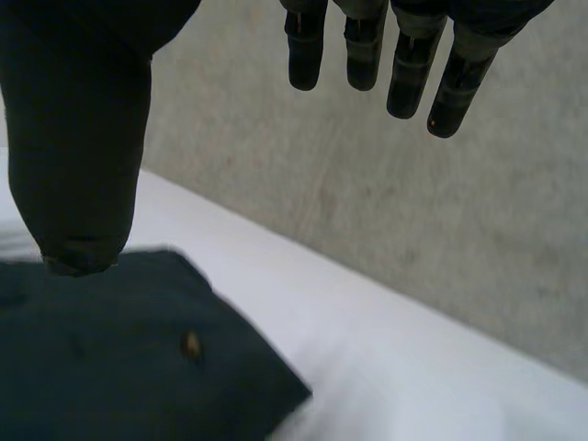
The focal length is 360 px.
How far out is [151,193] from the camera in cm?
73.2

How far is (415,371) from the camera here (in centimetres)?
42.5

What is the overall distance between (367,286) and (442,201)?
192 millimetres

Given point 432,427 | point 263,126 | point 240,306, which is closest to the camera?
point 432,427

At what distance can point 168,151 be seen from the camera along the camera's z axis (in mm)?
864

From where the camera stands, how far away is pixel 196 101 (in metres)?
0.81

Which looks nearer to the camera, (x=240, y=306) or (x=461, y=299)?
(x=240, y=306)

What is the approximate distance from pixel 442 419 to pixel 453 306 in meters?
0.30

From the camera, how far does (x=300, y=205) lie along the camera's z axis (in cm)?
72.6

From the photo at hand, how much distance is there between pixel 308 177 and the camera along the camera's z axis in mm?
712

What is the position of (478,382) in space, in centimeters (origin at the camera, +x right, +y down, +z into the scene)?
(23.3, 20.6, 44.7)

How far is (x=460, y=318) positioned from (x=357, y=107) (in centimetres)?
41.1

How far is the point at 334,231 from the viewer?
701 millimetres

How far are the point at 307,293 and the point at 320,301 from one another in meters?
0.02

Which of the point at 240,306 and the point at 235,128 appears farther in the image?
the point at 235,128

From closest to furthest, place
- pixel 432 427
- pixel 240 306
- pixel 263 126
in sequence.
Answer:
pixel 432 427 → pixel 240 306 → pixel 263 126

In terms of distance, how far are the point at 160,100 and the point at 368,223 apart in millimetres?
572

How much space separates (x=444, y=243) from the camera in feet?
2.02

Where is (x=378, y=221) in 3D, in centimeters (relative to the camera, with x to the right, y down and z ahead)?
(16.0, 0.8, 66.0)

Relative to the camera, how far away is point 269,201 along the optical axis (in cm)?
75.6

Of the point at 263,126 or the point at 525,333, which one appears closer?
the point at 525,333

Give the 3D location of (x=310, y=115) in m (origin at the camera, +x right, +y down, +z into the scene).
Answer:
(0.037, -0.197, 0.697)

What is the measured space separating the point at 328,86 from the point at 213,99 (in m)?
0.27
